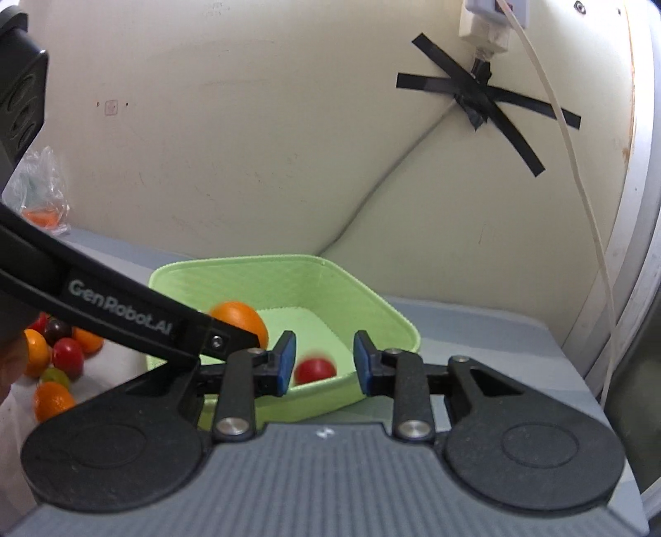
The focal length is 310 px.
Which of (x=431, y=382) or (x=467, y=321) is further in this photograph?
(x=467, y=321)

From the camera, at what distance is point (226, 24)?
0.260 m

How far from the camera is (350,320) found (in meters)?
0.262

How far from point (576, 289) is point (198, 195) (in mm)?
523

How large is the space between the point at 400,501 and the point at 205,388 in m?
0.067

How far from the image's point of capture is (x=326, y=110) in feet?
0.963

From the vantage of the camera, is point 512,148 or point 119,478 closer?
point 119,478

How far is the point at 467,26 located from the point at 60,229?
0.632 m

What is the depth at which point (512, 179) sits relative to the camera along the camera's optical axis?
0.286 metres

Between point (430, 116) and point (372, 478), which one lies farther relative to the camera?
point (430, 116)

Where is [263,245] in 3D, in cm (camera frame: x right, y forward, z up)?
(-7.6, 37.5, 2.8)

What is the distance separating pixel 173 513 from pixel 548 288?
1.430 ft

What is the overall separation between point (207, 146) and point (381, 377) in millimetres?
338

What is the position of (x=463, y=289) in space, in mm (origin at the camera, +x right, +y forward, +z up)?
(170, 353, -26)

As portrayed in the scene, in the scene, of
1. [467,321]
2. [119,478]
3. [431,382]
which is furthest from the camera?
[467,321]

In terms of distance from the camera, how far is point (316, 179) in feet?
1.077

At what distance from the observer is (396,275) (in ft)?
1.184

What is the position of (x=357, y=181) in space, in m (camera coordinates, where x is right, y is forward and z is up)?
(0.036, 0.322, 0.094)

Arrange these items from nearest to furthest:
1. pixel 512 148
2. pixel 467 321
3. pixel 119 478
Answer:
pixel 119 478 → pixel 512 148 → pixel 467 321

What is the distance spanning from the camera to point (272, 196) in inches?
13.60

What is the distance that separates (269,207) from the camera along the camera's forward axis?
13.85 inches

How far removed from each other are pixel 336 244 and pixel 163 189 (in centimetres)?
24.2

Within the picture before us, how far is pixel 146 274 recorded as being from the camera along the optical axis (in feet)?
1.063
